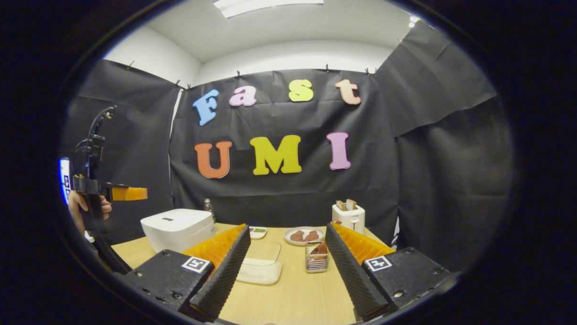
> How far into the scene is the point at x=154, y=169, counting from the camera? Roughly is fine.
Close to 876 mm.
> So how far away from us is the point at x=159, y=195 in this picture? Roughly is fine.
Roughly 880 mm from the viewpoint.
> Tell me how far into the scene the point at x=390, y=227 sits, measured from the camera. Roughly is fine.
That's 918 mm.
